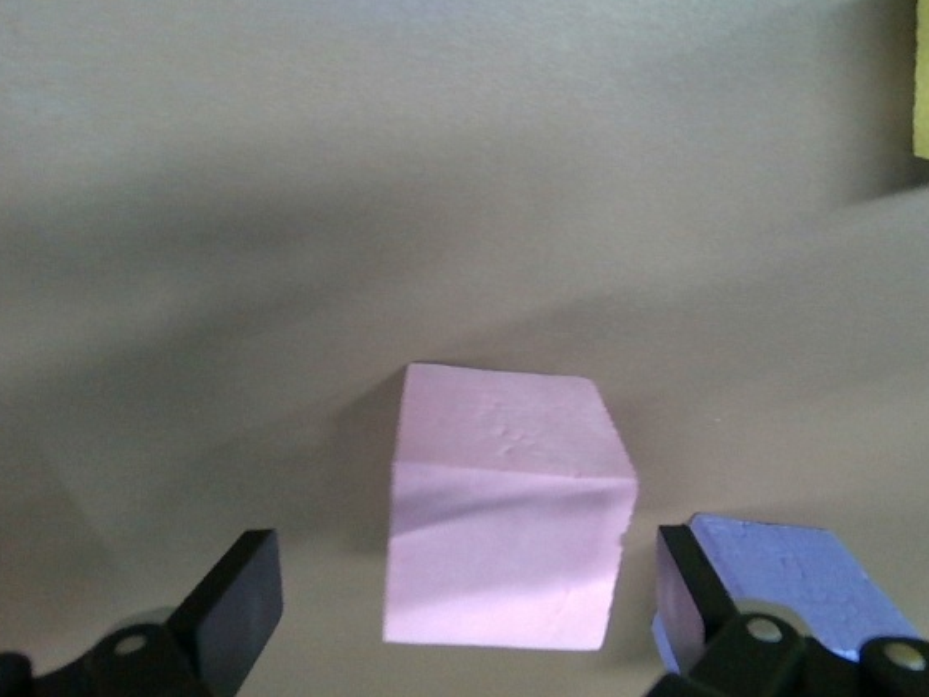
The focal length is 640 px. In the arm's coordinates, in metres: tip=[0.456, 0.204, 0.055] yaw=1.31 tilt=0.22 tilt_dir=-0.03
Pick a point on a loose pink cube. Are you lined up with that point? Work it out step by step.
Loose pink cube: pixel (504, 532)
Spot straight below the gripper: (469, 532)
Gap right in the image: about 0.009 m
Gap up in the image: about -0.001 m
Image right, in the arm's axes = (cos(yaw), sin(yaw)) = (cos(1.31), sin(1.31)) = (0.258, 0.966)
Image up, in the arm's axes = (-sin(yaw), cos(yaw)) = (-0.966, 0.258)
Move = gap right * image right + gap up * image up = 0.009 * (0.258, 0.966) + (-0.001) * (-0.966, 0.258) = (0.003, 0.008) m
Target = tip + move = (0.456, 0.204) + (0.003, 0.008) = (0.459, 0.212) m
Distance to move = sqrt(0.003^2 + 0.008^2) = 0.009 m
Lined up (within 0.02 m)? 0.009 < 0.02, so yes
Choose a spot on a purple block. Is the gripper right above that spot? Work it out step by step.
Purple block: pixel (792, 563)
Spot straight below the gripper: (469, 532)
Gap right in the image: about 0.113 m
Gap up in the image: about -0.054 m
Image right, in the arm's axes = (cos(yaw), sin(yaw)) = (cos(1.31), sin(1.31)) = (0.258, 0.966)
Image up, in the arm's axes = (-sin(yaw), cos(yaw)) = (-0.966, 0.258)
Move = gap right * image right + gap up * image up = 0.113 * (0.258, 0.966) + (-0.054) * (-0.966, 0.258) = (0.081, 0.095) m
Target = tip + move = (0.456, 0.204) + (0.081, 0.095) = (0.537, 0.299) m
Distance to move = sqrt(0.081^2 + 0.095^2) = 0.125 m
Lined up (within 0.02 m)? 0.125 >= 0.02, so no
